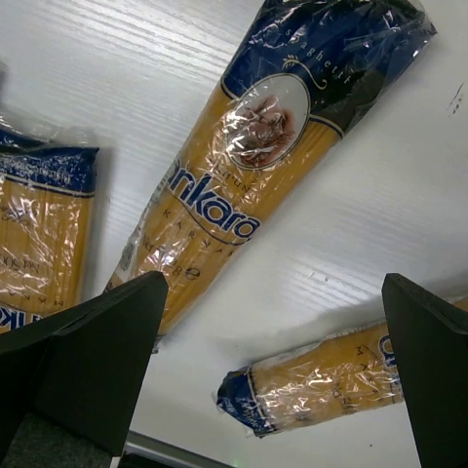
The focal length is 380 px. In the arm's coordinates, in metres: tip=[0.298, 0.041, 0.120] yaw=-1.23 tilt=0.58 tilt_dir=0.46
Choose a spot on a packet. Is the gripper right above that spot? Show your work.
Packet: at (259, 136)
Going straight down, the gripper lands at: (292, 211)
Offset right in the picture ≈ -0.016 m
Offset up in the picture ≈ 0.049 m
Picture right, in the arm's axes = (cos(yaw), sin(yaw)) = (cos(-1.23), sin(-1.23)) = (0.334, -0.942)
Picture up, in the arm's axes = (-sin(yaw), cos(yaw)) = (0.942, 0.334)
Move = offset right × picture right + offset up × picture up = -0.016 × (0.334, -0.942) + 0.049 × (0.942, 0.334) = (0.041, 0.031) m
Target = tip + move = (0.298, 0.041) + (0.041, 0.031) = (0.339, 0.072) m
Length of the move = √(0.041² + 0.031²) = 0.051 m
Lined up (within 0.02 m)? 0.051 ≥ 0.02, so no
